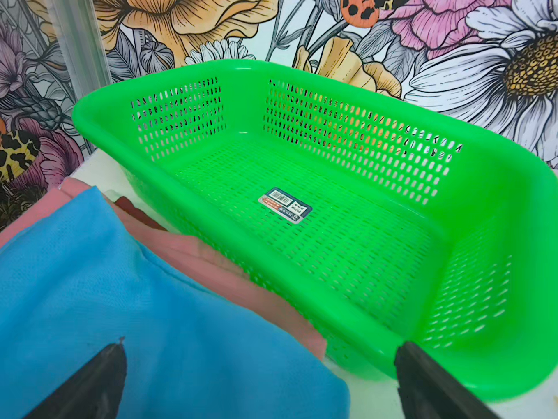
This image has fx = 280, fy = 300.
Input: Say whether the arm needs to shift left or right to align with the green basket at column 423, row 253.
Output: right
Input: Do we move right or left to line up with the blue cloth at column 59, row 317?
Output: left
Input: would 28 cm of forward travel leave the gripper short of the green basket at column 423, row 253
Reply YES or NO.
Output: NO
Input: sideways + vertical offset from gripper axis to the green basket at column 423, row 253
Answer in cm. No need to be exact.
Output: 16 cm to the right, then 8 cm down
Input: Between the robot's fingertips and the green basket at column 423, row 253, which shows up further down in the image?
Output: the robot's fingertips
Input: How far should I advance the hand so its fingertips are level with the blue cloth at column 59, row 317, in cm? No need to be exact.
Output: ~3 cm
